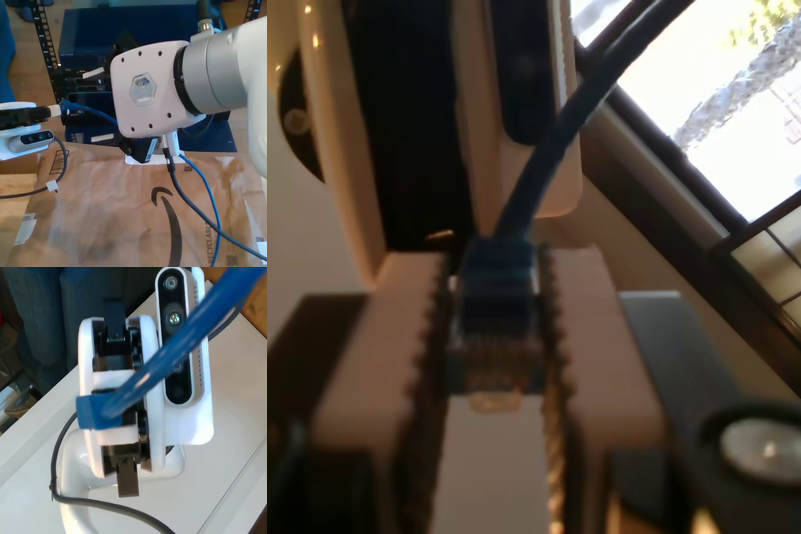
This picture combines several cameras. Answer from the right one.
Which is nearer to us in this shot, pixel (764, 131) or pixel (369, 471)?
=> Pixel (369, 471)
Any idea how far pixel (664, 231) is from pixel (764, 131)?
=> ~1.9 ft
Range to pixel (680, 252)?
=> ~8.4 ft
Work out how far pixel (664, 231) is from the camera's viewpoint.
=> ~8.4 ft
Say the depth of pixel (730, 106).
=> ~9.1 ft
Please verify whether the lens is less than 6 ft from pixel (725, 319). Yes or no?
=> No
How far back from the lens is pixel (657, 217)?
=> ~8.4 ft
